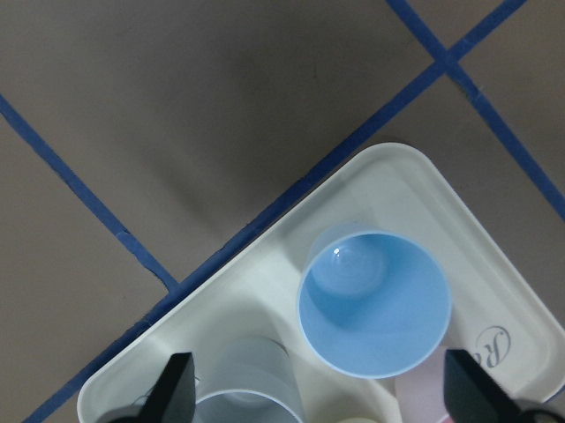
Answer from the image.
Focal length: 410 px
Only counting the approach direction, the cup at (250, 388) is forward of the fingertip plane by 4.9 cm.
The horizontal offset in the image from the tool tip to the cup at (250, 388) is 3.1 cm to the left.
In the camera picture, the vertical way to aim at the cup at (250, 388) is down.
